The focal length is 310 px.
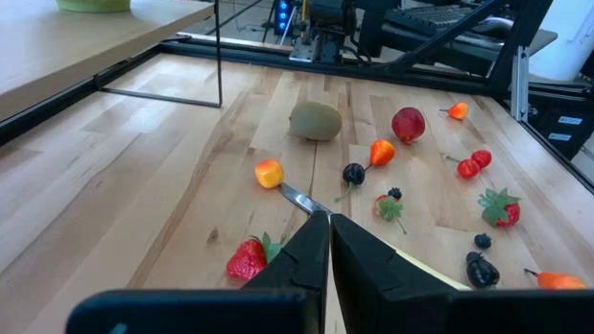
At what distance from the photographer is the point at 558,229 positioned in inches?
13.01

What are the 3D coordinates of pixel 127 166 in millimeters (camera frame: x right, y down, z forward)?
(-191, 0, 350)

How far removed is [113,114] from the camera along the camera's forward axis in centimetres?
44.3

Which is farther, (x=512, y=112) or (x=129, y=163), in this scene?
(x=512, y=112)

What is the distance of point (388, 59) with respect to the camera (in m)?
0.79

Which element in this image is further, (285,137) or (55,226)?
(285,137)

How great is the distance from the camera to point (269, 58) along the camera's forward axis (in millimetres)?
672

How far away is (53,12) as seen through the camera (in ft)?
0.95

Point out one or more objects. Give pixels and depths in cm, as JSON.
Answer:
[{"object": "strawberry", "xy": [247, 261], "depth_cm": 23.8}]

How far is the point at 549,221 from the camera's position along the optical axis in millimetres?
341

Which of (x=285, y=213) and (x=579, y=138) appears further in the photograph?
(x=579, y=138)

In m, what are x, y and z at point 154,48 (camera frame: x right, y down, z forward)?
(-0.303, -0.253, 0.667)

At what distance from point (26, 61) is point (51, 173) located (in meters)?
0.18

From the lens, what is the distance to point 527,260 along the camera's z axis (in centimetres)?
29.0

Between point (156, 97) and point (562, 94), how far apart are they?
823 millimetres

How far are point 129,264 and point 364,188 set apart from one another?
24.5cm

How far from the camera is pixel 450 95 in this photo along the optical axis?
64.7cm

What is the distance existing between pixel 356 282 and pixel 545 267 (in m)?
0.31
